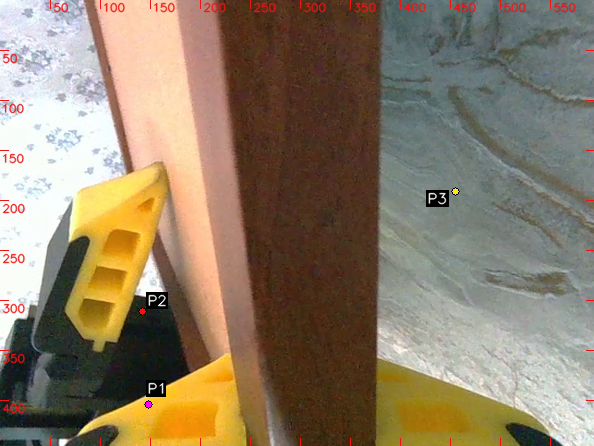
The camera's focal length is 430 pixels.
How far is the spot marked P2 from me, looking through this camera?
206 millimetres
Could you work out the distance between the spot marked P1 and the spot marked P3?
86 millimetres
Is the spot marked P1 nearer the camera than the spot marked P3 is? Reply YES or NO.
YES
